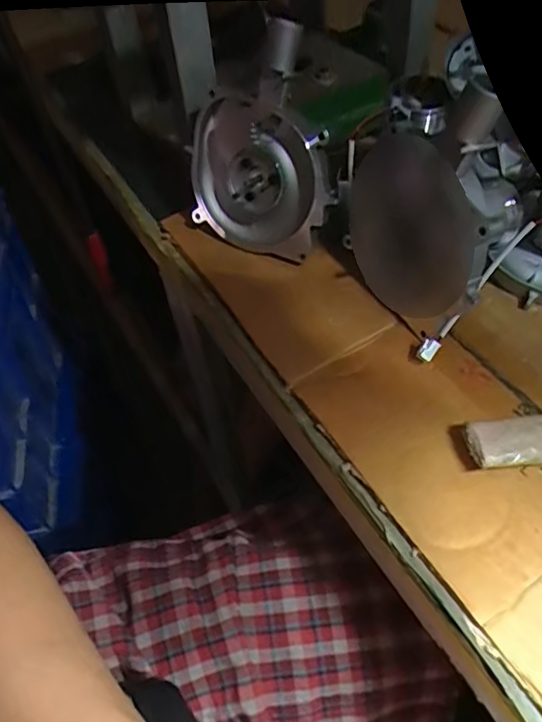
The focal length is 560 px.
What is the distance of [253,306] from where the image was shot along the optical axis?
0.457m

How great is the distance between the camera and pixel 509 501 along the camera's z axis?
0.326m

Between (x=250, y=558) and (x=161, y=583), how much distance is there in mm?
70

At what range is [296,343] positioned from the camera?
418 millimetres

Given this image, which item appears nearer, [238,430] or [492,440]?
[492,440]

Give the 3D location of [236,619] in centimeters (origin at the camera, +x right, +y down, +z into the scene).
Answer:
(-2.4, 18.4, 40.2)

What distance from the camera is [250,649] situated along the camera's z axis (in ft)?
1.286

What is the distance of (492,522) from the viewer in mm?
319

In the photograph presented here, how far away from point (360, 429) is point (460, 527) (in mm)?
85

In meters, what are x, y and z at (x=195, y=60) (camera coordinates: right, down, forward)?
(-0.059, -0.237, 0.445)

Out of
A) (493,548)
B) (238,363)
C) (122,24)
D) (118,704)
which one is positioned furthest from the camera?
(122,24)

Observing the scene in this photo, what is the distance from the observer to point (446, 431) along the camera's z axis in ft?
1.186

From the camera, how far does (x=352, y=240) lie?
45.2 centimetres

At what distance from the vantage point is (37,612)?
28.7 centimetres

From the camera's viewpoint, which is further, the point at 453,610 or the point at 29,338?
the point at 29,338

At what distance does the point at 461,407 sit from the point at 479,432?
0.038 metres

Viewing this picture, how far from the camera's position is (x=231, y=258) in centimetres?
49.9

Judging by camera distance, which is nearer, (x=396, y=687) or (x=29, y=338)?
(x=396, y=687)

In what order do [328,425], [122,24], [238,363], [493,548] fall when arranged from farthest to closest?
[122,24] → [238,363] → [328,425] → [493,548]

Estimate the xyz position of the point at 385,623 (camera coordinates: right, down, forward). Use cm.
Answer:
(8.2, 18.8, 40.4)

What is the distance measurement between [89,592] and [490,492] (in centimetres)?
29.5

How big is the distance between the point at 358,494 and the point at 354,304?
0.158 meters

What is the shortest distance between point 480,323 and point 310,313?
12.5 centimetres
